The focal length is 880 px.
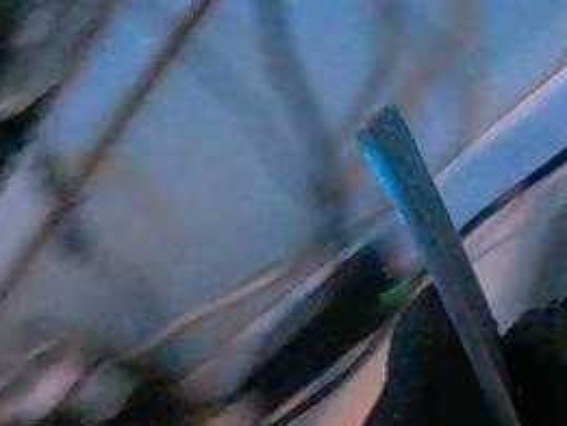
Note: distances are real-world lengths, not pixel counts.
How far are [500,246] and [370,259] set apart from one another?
11.3cm

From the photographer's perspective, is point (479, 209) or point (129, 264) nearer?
point (479, 209)

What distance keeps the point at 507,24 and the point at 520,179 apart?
84mm

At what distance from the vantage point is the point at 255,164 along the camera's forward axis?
55.7 cm

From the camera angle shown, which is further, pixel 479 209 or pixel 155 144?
pixel 155 144

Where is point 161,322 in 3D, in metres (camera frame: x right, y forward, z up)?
(-0.092, 0.703, -0.086)

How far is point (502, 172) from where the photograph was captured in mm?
474

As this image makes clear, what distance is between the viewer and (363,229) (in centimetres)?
54.9

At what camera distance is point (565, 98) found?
436 millimetres

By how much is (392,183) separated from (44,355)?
76.4 centimetres

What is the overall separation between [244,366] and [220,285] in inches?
2.67

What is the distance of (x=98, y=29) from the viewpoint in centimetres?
51.8

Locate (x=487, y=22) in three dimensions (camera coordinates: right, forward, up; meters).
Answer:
(0.105, 0.440, 0.098)

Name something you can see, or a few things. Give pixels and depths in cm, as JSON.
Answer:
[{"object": "thin pale stick", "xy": [422, 224], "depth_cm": 7.5}]

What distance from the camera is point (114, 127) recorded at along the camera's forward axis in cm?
58.2

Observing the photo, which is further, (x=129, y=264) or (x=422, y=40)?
(x=129, y=264)

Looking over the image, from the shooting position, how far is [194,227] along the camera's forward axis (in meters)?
0.621

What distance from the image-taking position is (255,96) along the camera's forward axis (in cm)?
52.2
